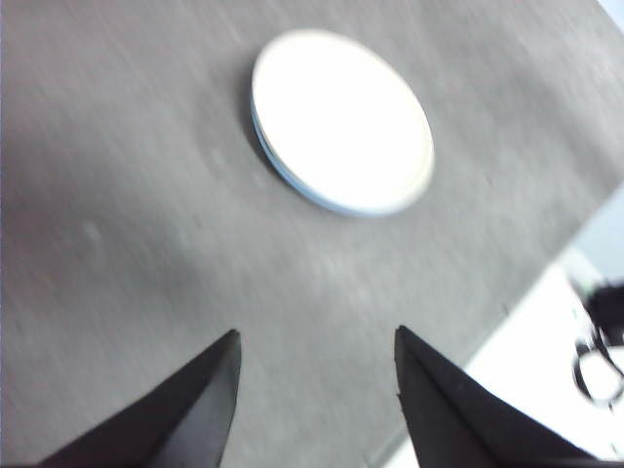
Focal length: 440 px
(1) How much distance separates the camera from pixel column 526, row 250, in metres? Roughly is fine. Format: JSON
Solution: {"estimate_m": 0.52}
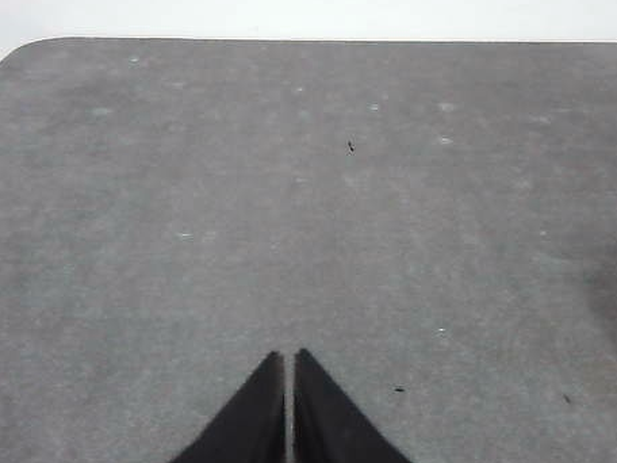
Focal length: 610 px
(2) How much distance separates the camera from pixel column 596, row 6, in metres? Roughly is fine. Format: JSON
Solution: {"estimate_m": 0.71}
